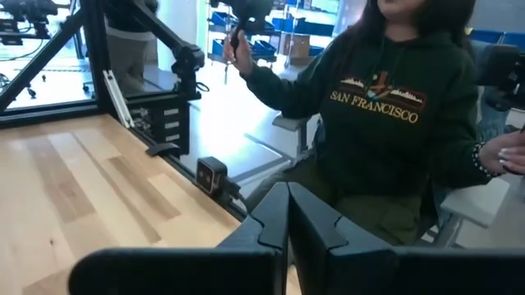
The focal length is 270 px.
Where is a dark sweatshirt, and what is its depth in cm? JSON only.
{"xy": [396, 134], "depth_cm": 66.9}
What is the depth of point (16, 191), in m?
0.394
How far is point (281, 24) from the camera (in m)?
5.423
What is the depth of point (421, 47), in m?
0.650
